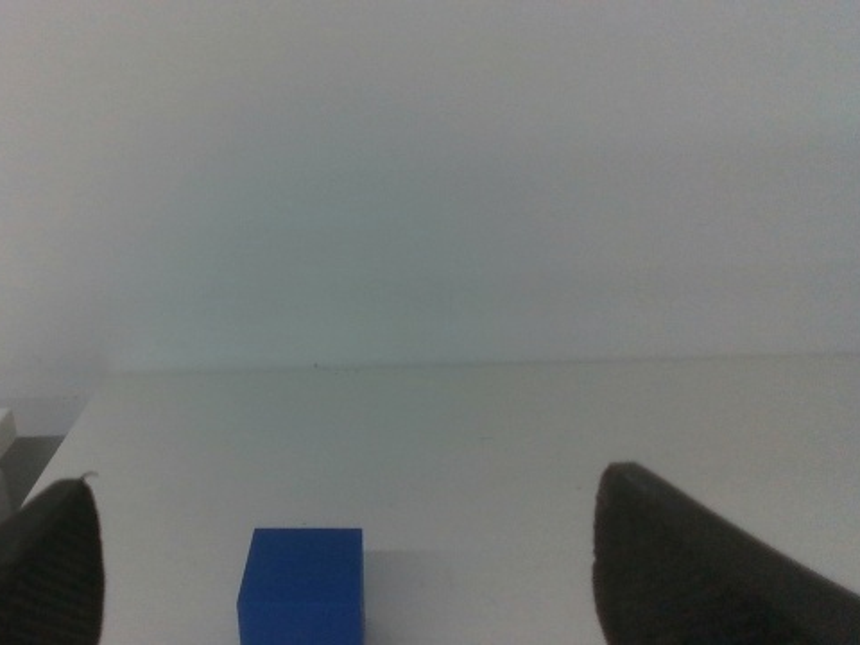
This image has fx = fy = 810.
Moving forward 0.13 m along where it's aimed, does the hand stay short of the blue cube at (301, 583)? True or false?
true
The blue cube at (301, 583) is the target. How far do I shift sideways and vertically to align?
Roughly 0.013 m left and 0.161 m down.
